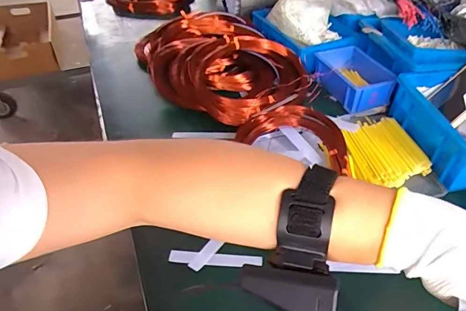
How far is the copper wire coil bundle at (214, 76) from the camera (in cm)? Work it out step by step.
Edge pixels: (164, 23), (299, 104)
Real size ≈ 30.0 cm
Apparent size = √((299 - 164)² + (104 - 23)²) = 157 px
Focal length ≈ 360 px
Depth = focal length · real size / apparent size = 360 · 30.0 / 157 = 68.8 cm
